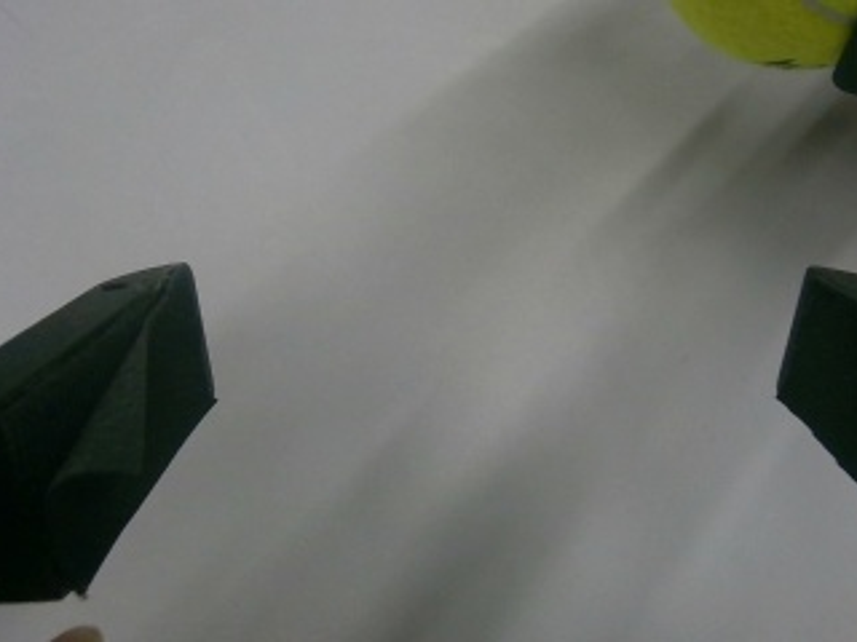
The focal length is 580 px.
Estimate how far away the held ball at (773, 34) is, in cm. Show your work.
True size ~ 2.7 cm
Endpoints: (694, 34), (847, 34)
Apparent size = 847 - 694 = 153 px
Distance = focal length * true size / apparent size = 580 * 2.7 / 153 = 10.2 cm
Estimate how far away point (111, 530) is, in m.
0.065
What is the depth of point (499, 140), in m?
0.175
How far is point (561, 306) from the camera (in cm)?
15.5
